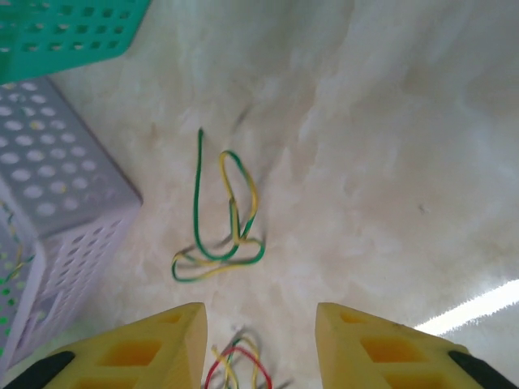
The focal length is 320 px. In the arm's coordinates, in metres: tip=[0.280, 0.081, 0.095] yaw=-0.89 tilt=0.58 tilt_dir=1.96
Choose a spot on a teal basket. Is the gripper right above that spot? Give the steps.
Teal basket: at (47, 36)
Spot straight below the gripper: (351, 222)
Gap right in the image ~ -0.135 m
Gap up in the image ~ 0.092 m
Image right, in the arm's axes = (cos(yaw), sin(yaw)) = (cos(-0.89), sin(-0.89)) = (0.629, -0.777)
Image up, in the arm's axes = (-sin(yaw), cos(yaw)) = (0.777, 0.629)
Move = gap right * image right + gap up * image up = -0.135 * (0.629, -0.777) + 0.092 * (0.777, 0.629) = (-0.013, 0.163) m
New position = tip + move = (0.280, 0.081) + (-0.013, 0.163) = (0.267, 0.244) m
Distance to move = sqrt((-0.013)**2 + 0.163**2) = 0.164 m
Lined up (within 0.02 m)? 0.164 >= 0.02, so no
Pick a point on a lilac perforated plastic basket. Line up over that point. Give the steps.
Lilac perforated plastic basket: at (73, 206)
Spot straight below the gripper: (351, 222)
Gap right in the image ~ -0.165 m
Gap up in the image ~ -0.004 m
Image right, in the arm's axes = (cos(yaw), sin(yaw)) = (cos(-0.89), sin(-0.89)) = (0.629, -0.777)
Image up, in the arm's axes = (-sin(yaw), cos(yaw)) = (0.777, 0.629)
Move = gap right * image right + gap up * image up = -0.165 * (0.629, -0.777) + (-0.004) * (0.777, 0.629) = (-0.107, 0.126) m
New position = tip + move = (0.280, 0.081) + (-0.107, 0.126) = (0.173, 0.207) m
Distance to move = sqrt((-0.107)**2 + 0.126**2) = 0.165 m
Lined up already (within 0.02 m)? 0.165 >= 0.02, so no
